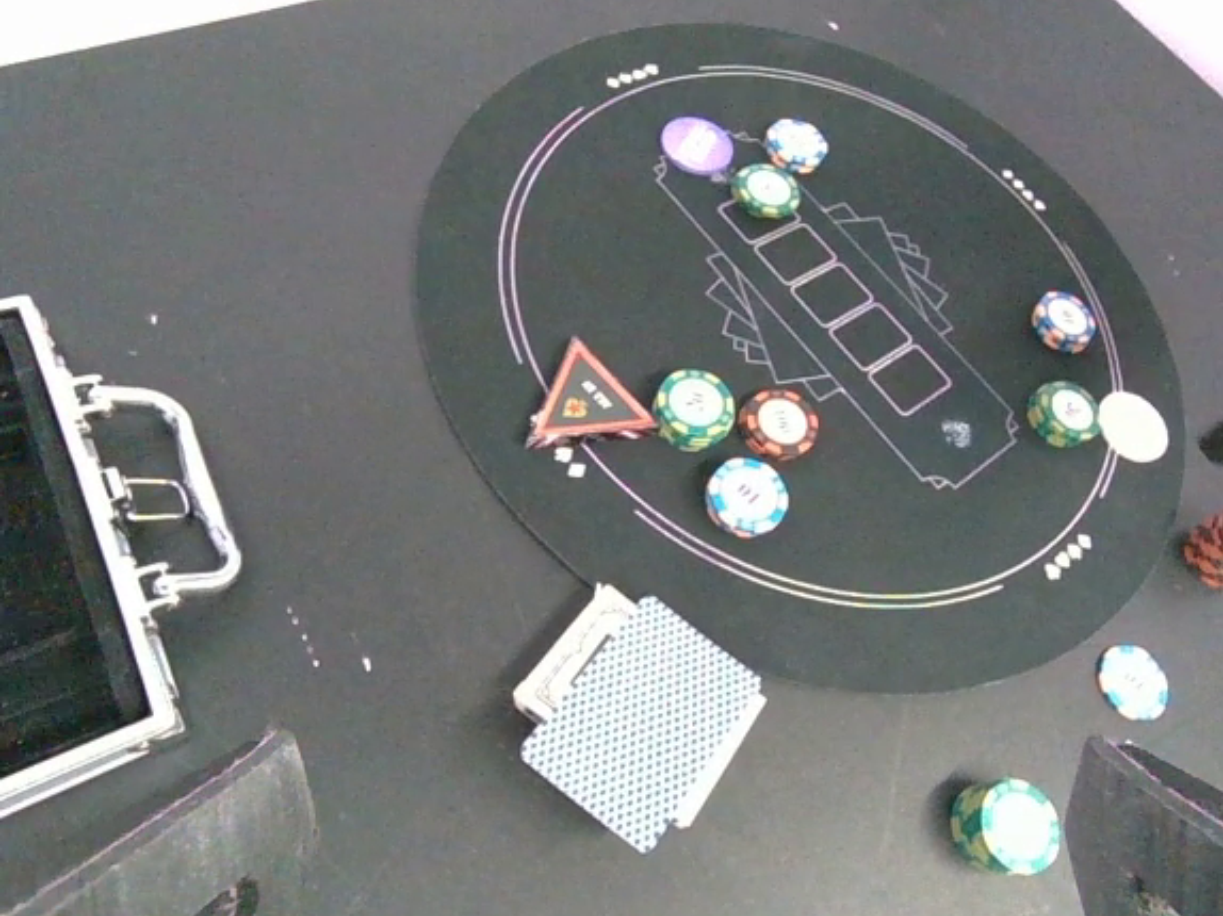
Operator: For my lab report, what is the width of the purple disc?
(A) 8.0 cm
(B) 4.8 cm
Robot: (B)
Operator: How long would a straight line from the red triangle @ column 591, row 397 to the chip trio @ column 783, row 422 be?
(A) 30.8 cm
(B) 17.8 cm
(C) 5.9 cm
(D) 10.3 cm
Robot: (D)
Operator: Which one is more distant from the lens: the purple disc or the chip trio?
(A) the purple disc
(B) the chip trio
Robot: (A)
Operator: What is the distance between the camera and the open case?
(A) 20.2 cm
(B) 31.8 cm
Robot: (B)
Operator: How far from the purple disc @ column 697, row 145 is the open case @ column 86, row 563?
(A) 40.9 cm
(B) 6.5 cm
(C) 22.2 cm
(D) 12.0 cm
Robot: (A)
